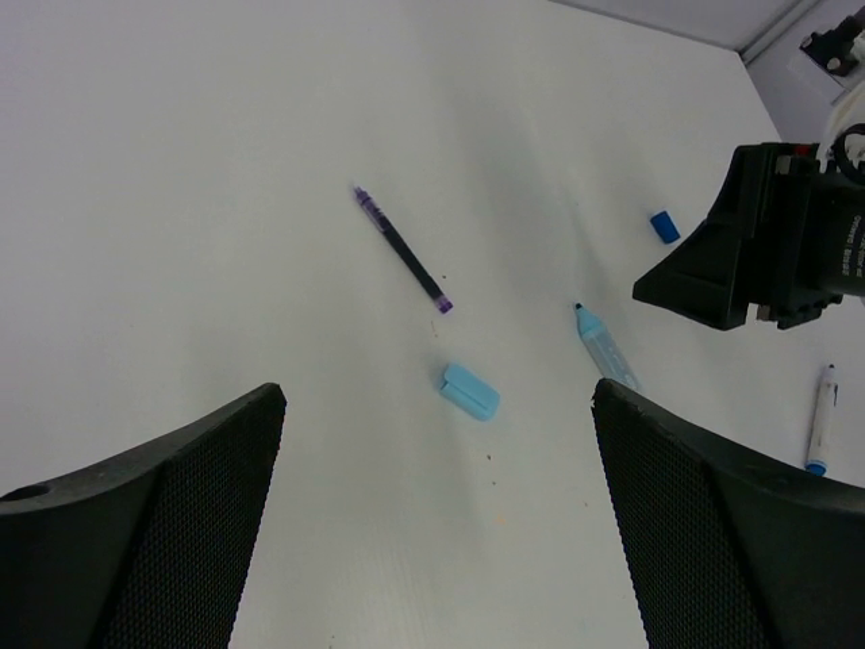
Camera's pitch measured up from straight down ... 32 degrees
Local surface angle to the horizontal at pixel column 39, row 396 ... 0 degrees
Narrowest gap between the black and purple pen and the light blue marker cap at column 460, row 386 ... 45 mm
